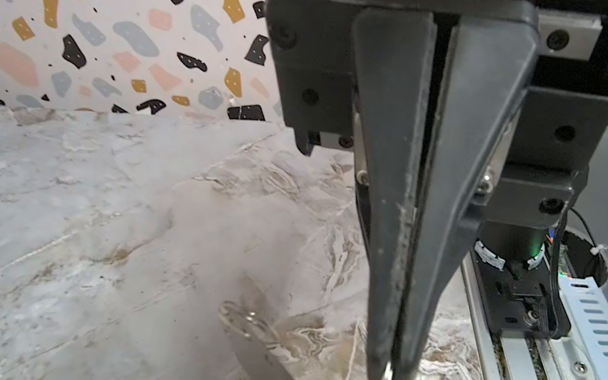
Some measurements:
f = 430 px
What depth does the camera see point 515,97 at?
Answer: 9.8 centimeters
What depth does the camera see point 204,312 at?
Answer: 38.2 centimeters
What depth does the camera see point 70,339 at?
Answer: 36.9 centimeters
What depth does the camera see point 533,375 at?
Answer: 30.6 centimeters
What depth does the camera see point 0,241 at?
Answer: 47.2 centimeters
